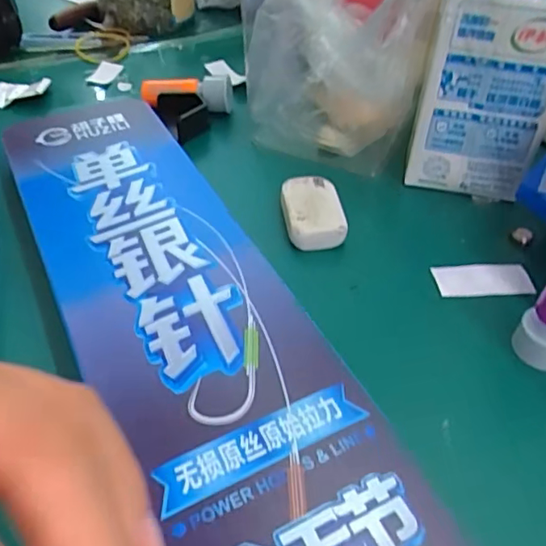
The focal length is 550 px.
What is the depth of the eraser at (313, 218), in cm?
29.3
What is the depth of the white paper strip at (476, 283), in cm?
26.9
